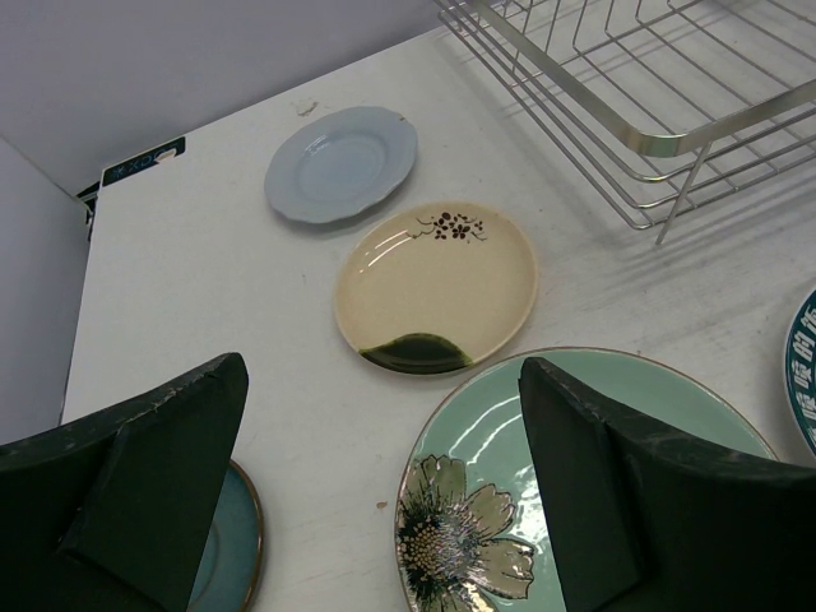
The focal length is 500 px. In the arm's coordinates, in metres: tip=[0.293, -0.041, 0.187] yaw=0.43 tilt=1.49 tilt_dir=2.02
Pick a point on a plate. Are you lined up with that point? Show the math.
Plate: at (437, 287)
Where the gripper would land if lowered straight down: (464, 503)
Gap right in the picture ≈ -0.009 m
Gap up in the picture ≈ 0.156 m
Picture right, in the arm's axes = (cos(yaw), sin(yaw)) = (cos(0.43), sin(0.43)) = (0.909, 0.417)
Picture up, in the arm's axes = (-sin(yaw), cos(yaw)) = (-0.417, 0.909)
Move = gap right × picture right + gap up × picture up = -0.009 × (0.909, 0.417) + 0.156 × (-0.417, 0.909) = (-0.073, 0.138) m
New position = tip + move = (0.293, -0.041) + (-0.073, 0.138) = (0.220, 0.097) m
Distance to move = √((-0.073)² + 0.138²) = 0.156 m
Lined up (within 0.02 m)? 0.156 ≥ 0.02, so no
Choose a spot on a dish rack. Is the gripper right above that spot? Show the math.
Dish rack: at (678, 105)
Where the gripper would land if lowered straight down: (464, 503)
Gap right in the picture ≈ 0.203 m
Gap up in the picture ≈ 0.305 m
Picture right, in the arm's axes = (cos(yaw), sin(yaw)) = (cos(0.43), sin(0.43)) = (0.909, 0.417)
Picture up, in the arm's axes = (-sin(yaw), cos(yaw)) = (-0.417, 0.909)
Move = gap right × picture right + gap up × picture up = 0.203 × (0.909, 0.417) + 0.305 × (-0.417, 0.909) = (0.057, 0.362) m
New position = tip + move = (0.293, -0.041) + (0.057, 0.362) = (0.350, 0.321) m
Distance to move = √(0.057² + 0.362²) = 0.366 m
Lined up (within 0.02 m)? 0.366 ≥ 0.02, so no
